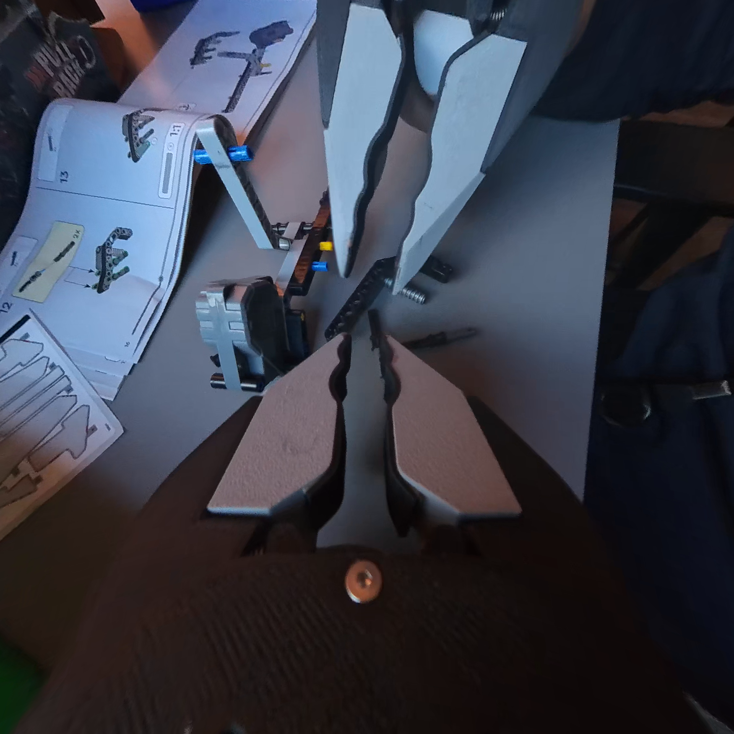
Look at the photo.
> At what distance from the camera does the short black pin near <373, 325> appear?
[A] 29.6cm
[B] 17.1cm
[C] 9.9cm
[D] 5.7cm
B
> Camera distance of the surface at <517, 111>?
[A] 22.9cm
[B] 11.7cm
B
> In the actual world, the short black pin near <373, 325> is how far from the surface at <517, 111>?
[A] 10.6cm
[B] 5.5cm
A
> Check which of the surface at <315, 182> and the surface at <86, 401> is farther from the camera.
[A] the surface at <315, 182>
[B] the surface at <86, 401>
A
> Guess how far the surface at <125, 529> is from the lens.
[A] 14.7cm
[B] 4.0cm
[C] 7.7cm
A
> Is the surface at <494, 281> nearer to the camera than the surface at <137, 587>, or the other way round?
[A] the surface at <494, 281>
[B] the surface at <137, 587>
B
